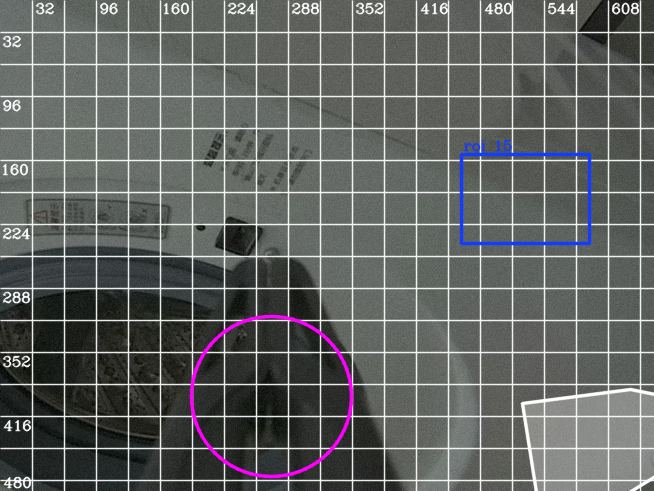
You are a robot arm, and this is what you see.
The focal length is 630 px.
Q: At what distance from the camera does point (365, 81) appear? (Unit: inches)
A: 13.4
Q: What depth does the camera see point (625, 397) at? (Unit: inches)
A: 17.2
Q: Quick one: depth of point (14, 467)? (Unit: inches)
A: 20.2
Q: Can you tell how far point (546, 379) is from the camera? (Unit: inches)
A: 16.6
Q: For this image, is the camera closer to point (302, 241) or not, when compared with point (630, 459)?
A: Yes.
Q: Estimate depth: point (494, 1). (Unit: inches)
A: 28.5
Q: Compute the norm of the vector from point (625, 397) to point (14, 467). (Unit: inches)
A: 19.0
